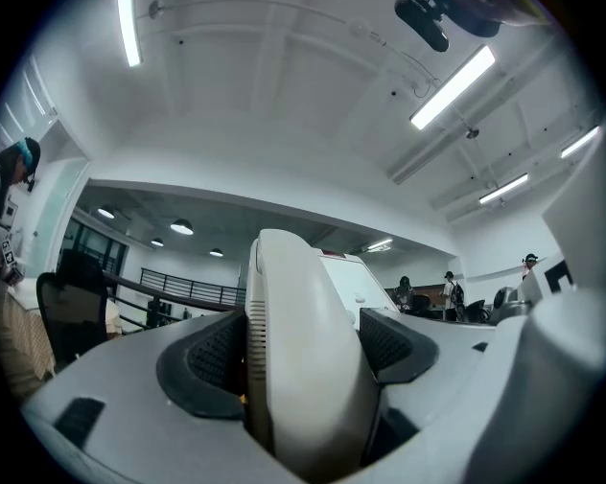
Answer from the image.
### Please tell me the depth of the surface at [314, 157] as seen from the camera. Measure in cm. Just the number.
212

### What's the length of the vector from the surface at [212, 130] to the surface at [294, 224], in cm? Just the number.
395

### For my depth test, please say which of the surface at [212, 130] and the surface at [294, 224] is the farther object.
surface at [294, 224]

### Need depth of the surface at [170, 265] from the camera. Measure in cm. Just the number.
534

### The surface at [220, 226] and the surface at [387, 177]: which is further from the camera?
surface at [220, 226]

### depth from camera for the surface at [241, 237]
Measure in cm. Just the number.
675

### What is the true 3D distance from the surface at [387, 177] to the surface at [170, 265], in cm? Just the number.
876

